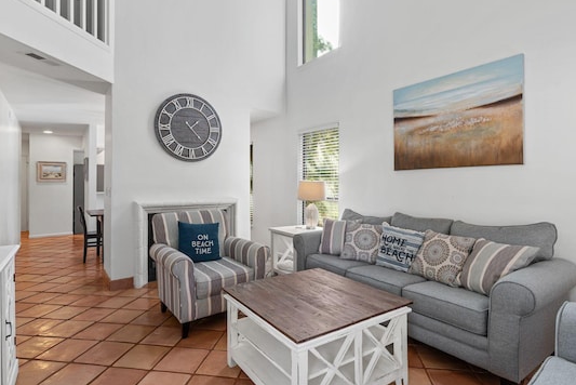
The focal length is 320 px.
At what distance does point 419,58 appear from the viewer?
3018 mm

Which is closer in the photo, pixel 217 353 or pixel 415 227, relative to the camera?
pixel 217 353

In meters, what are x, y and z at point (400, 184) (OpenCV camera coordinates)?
(1.14, -0.08, 3.24)

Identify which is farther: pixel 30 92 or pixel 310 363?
pixel 30 92

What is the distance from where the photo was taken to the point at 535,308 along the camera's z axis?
1.64 m

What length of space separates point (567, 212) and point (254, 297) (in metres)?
2.18

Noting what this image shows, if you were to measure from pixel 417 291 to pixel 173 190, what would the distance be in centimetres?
284

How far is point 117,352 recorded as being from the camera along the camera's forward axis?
86.7 inches

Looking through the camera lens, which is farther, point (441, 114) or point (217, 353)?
point (441, 114)

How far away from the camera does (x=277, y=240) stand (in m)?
4.20

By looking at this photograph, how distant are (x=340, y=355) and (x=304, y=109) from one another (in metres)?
3.48

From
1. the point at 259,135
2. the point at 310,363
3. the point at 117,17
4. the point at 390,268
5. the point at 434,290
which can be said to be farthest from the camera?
the point at 259,135

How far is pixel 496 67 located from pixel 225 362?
2.94 m

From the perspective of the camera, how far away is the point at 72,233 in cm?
720

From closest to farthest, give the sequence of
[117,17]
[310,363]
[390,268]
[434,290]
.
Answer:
[310,363] → [434,290] → [390,268] → [117,17]

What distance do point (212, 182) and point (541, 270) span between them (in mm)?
3325

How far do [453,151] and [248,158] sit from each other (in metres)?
2.53

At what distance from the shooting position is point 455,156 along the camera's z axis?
276cm

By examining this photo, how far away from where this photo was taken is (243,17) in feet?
14.0

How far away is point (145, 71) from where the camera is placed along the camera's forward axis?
11.6 ft

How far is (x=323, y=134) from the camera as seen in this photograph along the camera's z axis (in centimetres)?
425

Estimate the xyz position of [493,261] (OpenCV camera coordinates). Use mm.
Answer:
(1292, 430, 2025)

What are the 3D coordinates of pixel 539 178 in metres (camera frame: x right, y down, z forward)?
(1.81, -0.10, 2.30)
